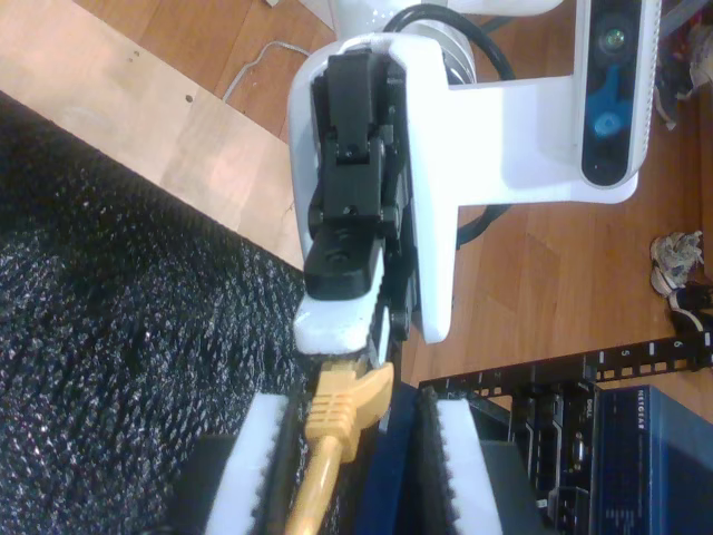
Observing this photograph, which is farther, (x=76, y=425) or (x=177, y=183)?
(x=177, y=183)

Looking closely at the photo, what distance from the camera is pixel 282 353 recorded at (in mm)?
573

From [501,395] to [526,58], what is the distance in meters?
2.15

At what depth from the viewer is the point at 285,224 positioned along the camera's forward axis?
0.73 m

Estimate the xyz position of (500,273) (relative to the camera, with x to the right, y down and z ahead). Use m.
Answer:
(0.441, 0.028, 2.204)

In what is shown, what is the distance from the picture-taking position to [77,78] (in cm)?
62.5

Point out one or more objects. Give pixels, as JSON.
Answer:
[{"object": "cord", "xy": [316, 479]}, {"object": "plug boot", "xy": [348, 402]}]

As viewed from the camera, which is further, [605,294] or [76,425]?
[605,294]

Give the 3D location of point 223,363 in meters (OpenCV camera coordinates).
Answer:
(-0.111, 0.078, 0.535)

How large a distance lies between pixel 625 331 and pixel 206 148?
2293mm

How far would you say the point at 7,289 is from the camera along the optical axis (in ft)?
1.47

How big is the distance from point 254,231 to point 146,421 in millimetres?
263

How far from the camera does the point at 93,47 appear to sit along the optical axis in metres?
0.64

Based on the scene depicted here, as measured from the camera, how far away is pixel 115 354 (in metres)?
0.48

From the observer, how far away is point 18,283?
452mm

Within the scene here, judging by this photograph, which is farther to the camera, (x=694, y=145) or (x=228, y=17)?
(x=694, y=145)

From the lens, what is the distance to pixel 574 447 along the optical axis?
0.55 meters

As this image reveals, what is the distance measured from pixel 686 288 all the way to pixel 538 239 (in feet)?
3.49
